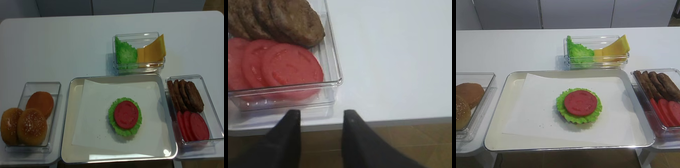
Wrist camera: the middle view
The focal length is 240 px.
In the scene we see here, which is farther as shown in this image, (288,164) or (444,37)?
(444,37)

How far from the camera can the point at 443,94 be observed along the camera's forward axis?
331 mm

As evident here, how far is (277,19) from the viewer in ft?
1.02

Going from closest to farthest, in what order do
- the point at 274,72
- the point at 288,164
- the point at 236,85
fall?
the point at 288,164
the point at 236,85
the point at 274,72

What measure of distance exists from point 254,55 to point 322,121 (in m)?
0.12

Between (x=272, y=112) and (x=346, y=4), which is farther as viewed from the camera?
(x=346, y=4)

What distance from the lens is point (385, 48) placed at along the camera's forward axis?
373 mm

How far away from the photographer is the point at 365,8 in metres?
0.42

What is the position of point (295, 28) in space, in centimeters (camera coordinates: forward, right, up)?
(31.5, -5.8, 7.2)

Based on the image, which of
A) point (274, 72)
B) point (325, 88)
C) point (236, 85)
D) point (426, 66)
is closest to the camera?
point (236, 85)

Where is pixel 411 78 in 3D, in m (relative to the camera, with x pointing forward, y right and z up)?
(0.342, 0.096, 0.008)

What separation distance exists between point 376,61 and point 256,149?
295mm

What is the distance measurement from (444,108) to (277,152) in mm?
284

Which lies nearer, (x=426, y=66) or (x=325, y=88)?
(x=325, y=88)

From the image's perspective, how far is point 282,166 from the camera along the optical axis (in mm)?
72

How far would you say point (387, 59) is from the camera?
0.36m

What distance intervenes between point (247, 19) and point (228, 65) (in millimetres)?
74

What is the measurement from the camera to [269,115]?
29.3 centimetres

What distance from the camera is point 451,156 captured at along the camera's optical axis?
1.15 metres

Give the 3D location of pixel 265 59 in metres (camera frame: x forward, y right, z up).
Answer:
(0.289, -0.090, 0.030)

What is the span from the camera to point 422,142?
1.17m

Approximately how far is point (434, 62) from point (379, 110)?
11.9 cm

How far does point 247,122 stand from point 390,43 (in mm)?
233
